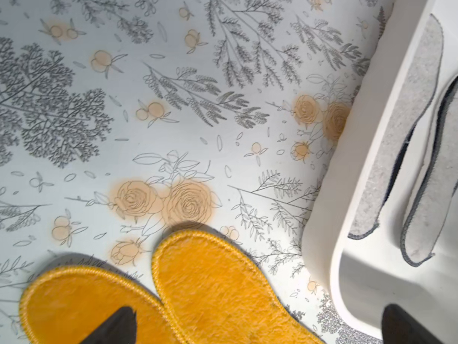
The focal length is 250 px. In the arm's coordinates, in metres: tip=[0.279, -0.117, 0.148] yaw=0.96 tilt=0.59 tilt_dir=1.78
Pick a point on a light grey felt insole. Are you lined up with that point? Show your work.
Light grey felt insole: pixel (421, 80)
Where the gripper would land: (191, 229)
Error right in the image ≈ 0.249 m
Error up in the image ≈ 0.136 m
Image right, in the arm's axes = (cos(yaw), sin(yaw)) = (cos(0.96), sin(0.96)) = (0.574, 0.819)
Image up, in the arm's axes = (-sin(yaw), cos(yaw)) = (-0.819, 0.574)
Move = error right · image right + error up · image up = 0.249 · (0.574, 0.819) + 0.136 · (-0.819, 0.574) = (0.032, 0.282) m
New position = tip + move = (0.279, -0.117) + (0.032, 0.282) = (0.311, 0.165) m
Distance to move = √(0.032² + 0.282²) = 0.284 m
Lined up (within 0.02 m)? 0.284 ≥ 0.02, so no
